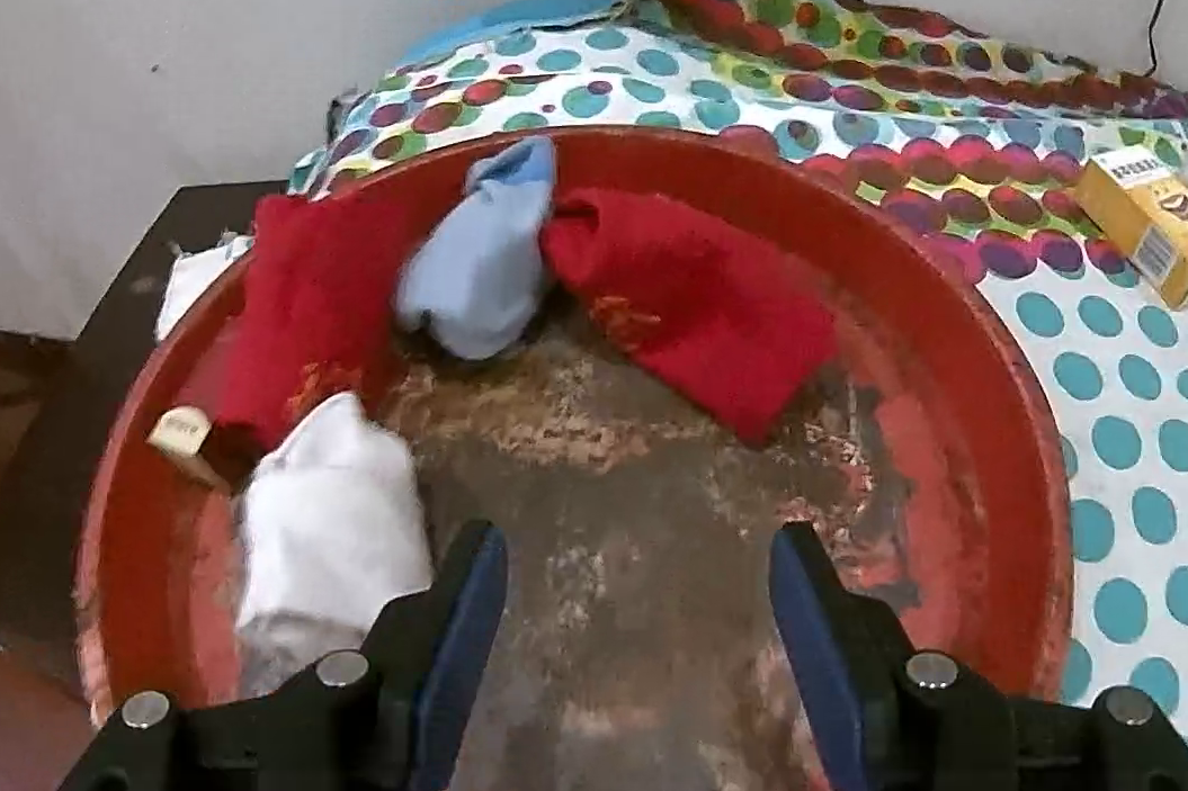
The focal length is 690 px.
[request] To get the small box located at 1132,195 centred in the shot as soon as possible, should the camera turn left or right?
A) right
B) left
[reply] A
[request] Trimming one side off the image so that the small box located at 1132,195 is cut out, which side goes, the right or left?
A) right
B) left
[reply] A
